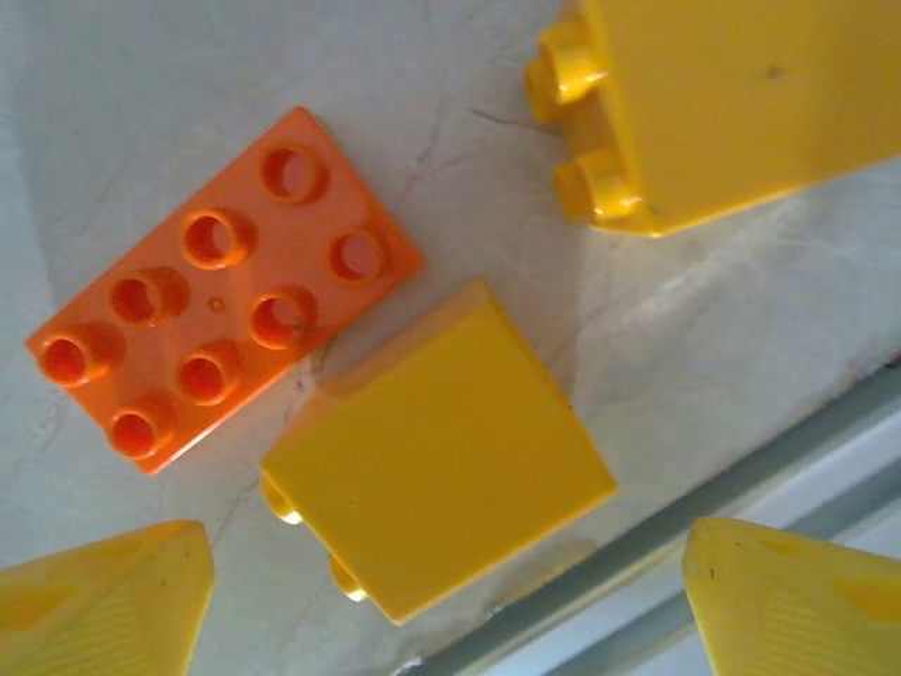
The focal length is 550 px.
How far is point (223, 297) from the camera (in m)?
0.091
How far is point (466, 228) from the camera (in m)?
0.097
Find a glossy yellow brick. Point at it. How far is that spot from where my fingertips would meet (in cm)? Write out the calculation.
Where the fingertips would meet: pixel (447, 549), depth ≈ 9.3 cm
Glossy yellow brick: pixel (437, 451), depth ≈ 7.3 cm
Forward = object depth - fingertip depth = 7.3 - 9.3 = -2.0 cm
Right of the fingertips ≈ -0.1 cm
Down from the fingertips ≈ -2.0 cm
Total distance = sqrt(forward^2 + right^2 + down^2) = sqrt((-2.0)^2 + (-0.1)^2 + (-2.0)^2) = 2.8 cm
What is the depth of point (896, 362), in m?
0.103
